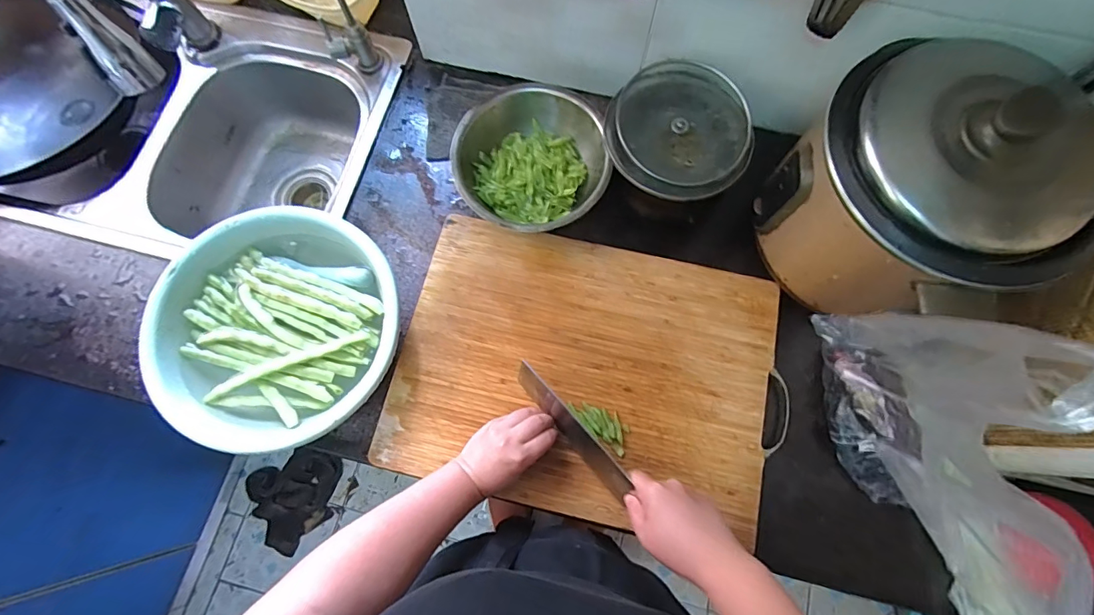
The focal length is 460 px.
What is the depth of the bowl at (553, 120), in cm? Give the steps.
Edges: (449, 158), (611, 158)
True span ~ 21.3 cm
Apparent span = 611 - 449 = 162 px
Distance = focal length * true span / apparent span = 460 * 21.3 / 162 = 60.5 cm
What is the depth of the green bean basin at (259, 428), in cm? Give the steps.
Edges: (139, 330), (398, 330)
True span ~ 30.4 cm
Apparent span = 398 - 139 = 259 px
Distance = focal length * true span / apparent span = 460 * 30.4 / 259 = 54.0 cm
